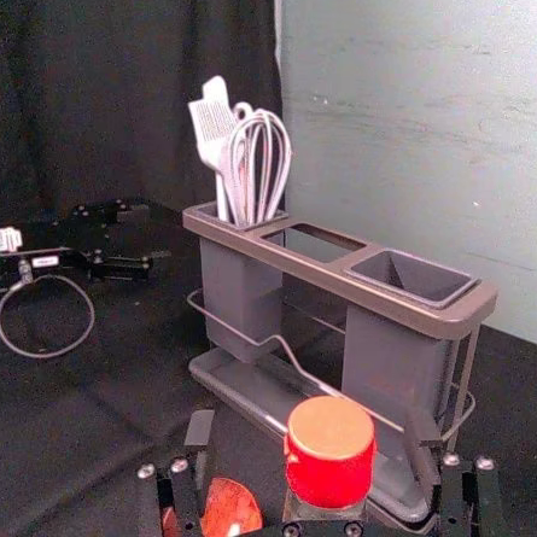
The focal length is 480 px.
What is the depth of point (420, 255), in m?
0.899
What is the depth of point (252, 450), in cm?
36.5
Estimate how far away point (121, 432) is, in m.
0.382
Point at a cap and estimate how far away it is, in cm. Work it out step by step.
Location: (330, 451)
Edges: (330, 396), (330, 509)
Size in pixels = 509 − 396 = 113 px
Real size ≈ 3.5 cm
Depth = focal length × real size / size in pixels = 480 × 3.5 / 113 = 14.9 cm
